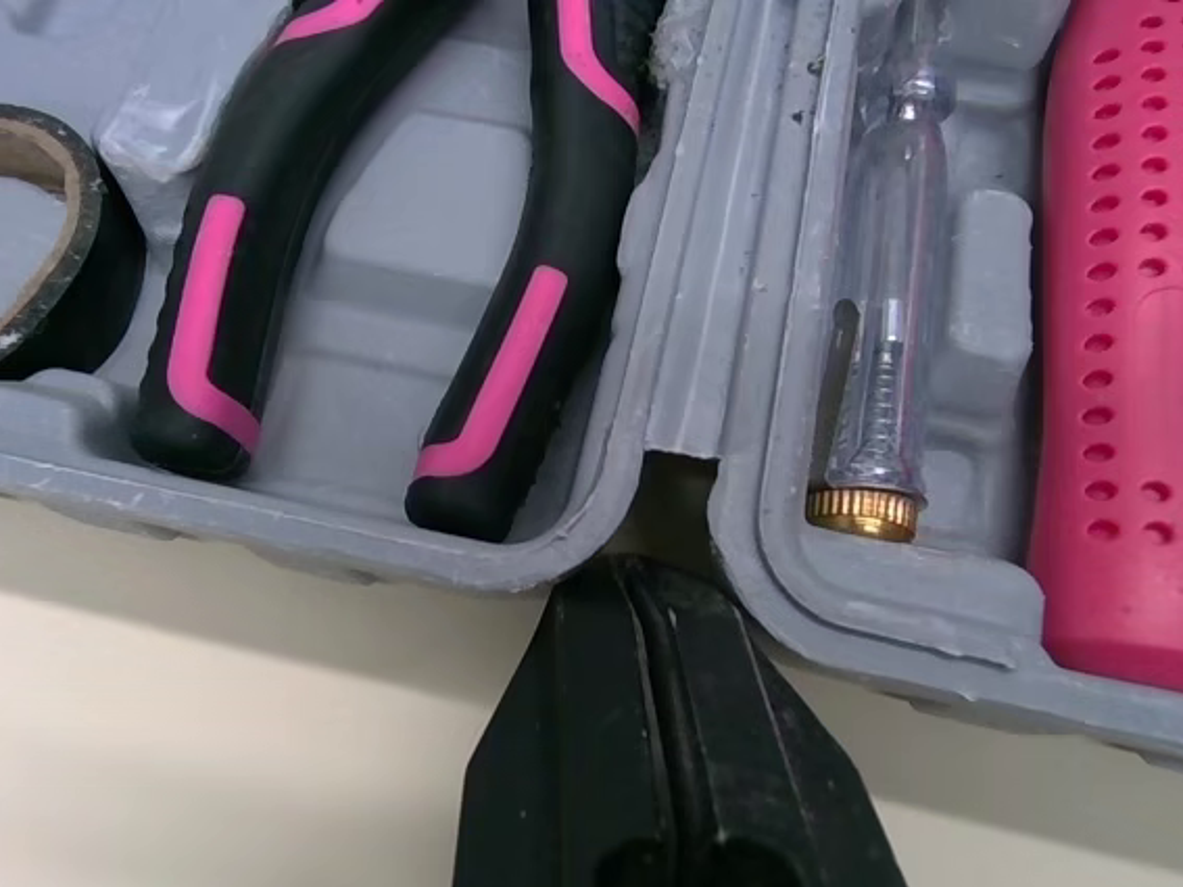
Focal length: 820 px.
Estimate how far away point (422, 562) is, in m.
0.078
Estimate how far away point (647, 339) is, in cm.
8.5
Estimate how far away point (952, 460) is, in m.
0.110
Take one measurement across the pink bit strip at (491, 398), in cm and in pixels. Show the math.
Physical size: about 2.9 cm
Edge pixels: (443, 476), (566, 277)
Size in the image = sqrt((566 - 443)^2 + (476 - 277)^2) = 234 px
